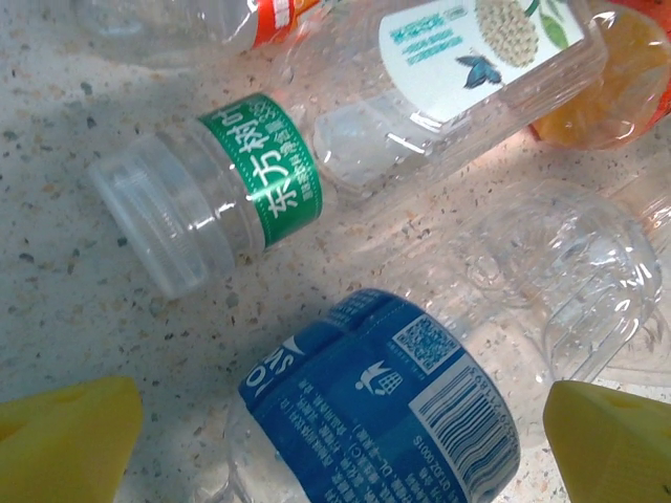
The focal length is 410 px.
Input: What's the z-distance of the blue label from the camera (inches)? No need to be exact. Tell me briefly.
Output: The camera is 3 in from the blue label.
